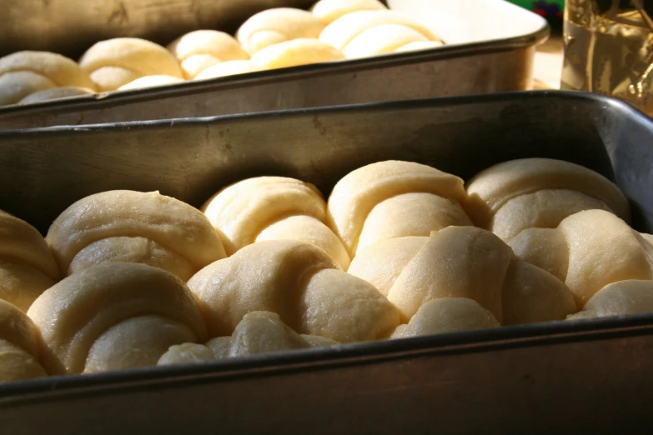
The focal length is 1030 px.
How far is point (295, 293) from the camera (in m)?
0.35
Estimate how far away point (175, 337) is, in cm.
32.1
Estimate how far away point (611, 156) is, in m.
0.43
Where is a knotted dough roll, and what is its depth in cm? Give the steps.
Position in the image: (462, 275)
Endpoints: (355, 257), (572, 297)
Size in the image = √((572 - 355)² + (297 - 257)²) = 221 px
Physical size ≈ 7.5 cm
Distance = focal length · physical size / size in the image = 1030 · 7.5 / 221 = 35.0 cm
